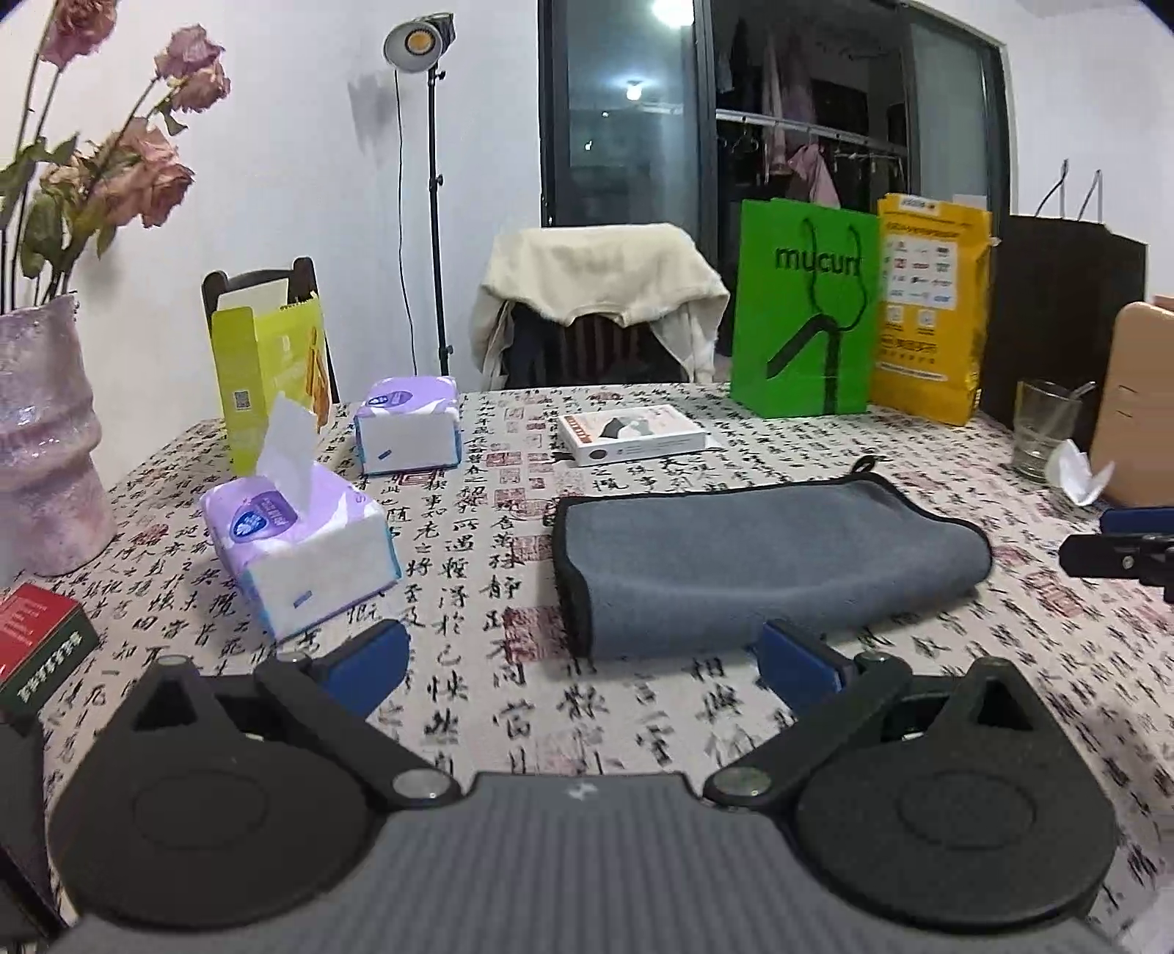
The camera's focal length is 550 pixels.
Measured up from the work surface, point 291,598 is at 0.028 meters.
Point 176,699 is 0.146 meters above the work surface.
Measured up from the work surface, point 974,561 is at 0.029 meters.
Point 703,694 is 0.000 meters above the work surface.
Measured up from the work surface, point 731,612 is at 0.025 meters.
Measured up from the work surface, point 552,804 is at 0.152 meters.
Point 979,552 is 0.034 meters above the work surface.
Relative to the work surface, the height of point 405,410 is 0.062 meters.
